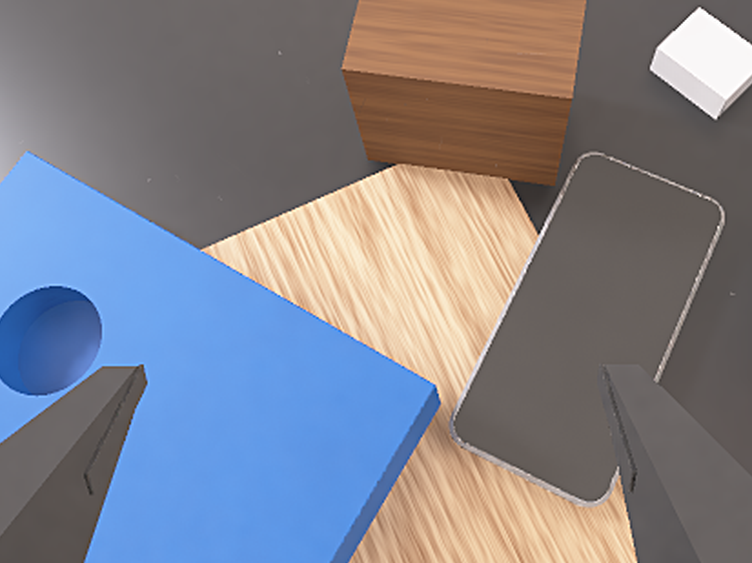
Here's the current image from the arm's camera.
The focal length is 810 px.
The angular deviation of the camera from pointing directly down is 20°.
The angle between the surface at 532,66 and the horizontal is 0°.
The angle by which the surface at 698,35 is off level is 0°.
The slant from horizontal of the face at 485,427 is 0°.
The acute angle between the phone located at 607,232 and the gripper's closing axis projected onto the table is 63°.
